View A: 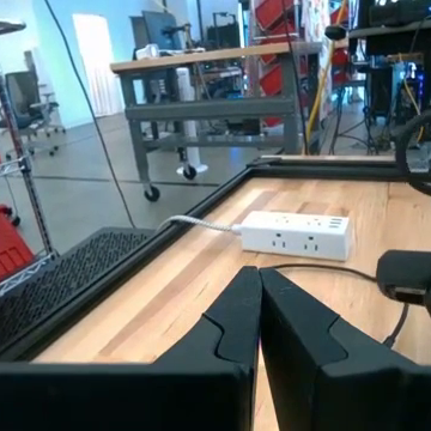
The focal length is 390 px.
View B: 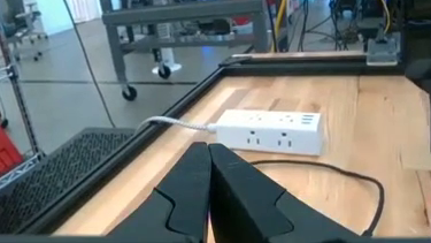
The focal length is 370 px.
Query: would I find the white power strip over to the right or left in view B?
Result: Right
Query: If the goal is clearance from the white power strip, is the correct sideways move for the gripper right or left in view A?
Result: Left
